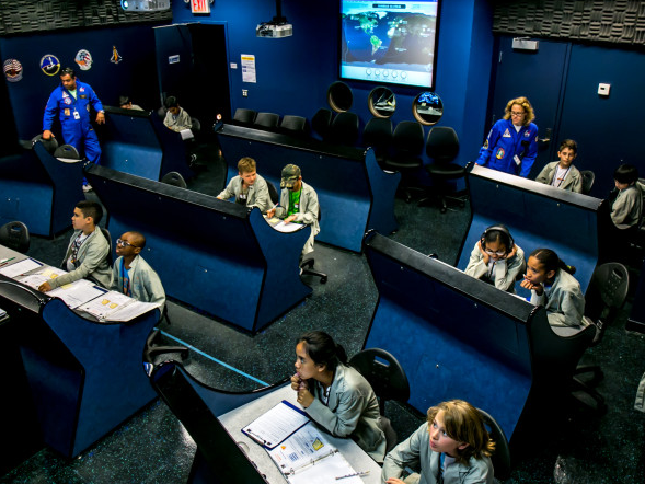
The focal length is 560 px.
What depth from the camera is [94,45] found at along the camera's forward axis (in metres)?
9.97

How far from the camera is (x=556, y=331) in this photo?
12.8 ft

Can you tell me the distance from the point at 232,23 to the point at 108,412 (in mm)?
8199

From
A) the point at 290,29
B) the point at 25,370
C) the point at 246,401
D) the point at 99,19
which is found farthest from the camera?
the point at 99,19

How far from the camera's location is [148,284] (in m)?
4.73

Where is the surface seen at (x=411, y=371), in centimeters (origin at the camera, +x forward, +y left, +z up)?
(442, -70, -103)

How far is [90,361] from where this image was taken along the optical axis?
395 cm

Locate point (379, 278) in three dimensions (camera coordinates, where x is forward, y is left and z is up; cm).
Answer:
(452, -46, -30)

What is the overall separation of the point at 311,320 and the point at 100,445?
2.26 meters

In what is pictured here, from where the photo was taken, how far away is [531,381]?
370 centimetres

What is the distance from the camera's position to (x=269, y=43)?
32.9 ft

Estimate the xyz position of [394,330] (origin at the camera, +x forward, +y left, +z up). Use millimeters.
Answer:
(4550, -589, -718)

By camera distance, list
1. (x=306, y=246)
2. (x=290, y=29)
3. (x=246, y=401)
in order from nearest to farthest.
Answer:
(x=246, y=401), (x=306, y=246), (x=290, y=29)

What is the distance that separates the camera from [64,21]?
9408mm

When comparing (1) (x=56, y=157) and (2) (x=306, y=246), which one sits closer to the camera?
(2) (x=306, y=246)

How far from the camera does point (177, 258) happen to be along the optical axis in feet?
19.2

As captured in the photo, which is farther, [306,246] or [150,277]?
[306,246]

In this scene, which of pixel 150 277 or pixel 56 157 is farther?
pixel 56 157

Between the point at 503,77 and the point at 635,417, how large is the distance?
5.40 meters

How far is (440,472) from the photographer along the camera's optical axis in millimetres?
2850

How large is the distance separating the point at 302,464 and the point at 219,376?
209 cm

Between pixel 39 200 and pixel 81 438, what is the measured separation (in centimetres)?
429

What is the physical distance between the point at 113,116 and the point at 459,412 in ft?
25.8
